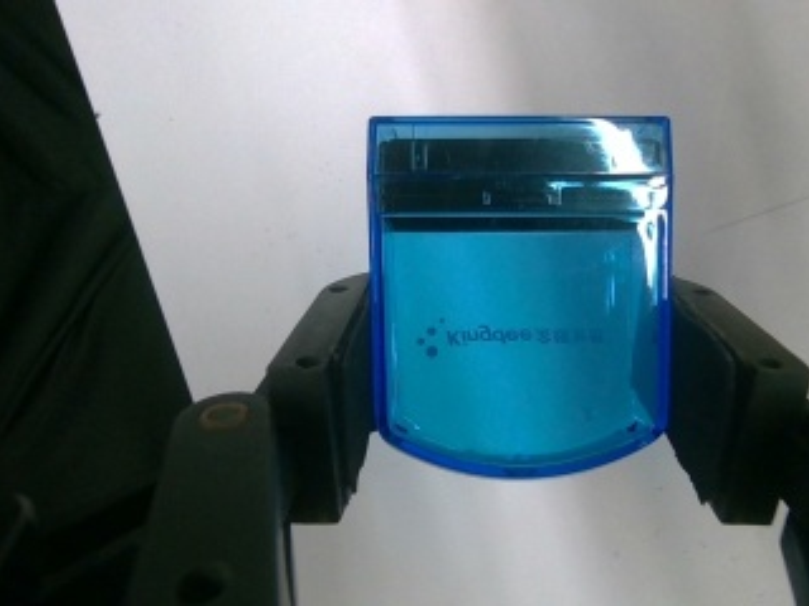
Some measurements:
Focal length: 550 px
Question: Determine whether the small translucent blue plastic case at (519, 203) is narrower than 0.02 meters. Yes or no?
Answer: No

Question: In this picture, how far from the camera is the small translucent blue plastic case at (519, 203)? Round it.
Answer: Approximately 9 centimeters.

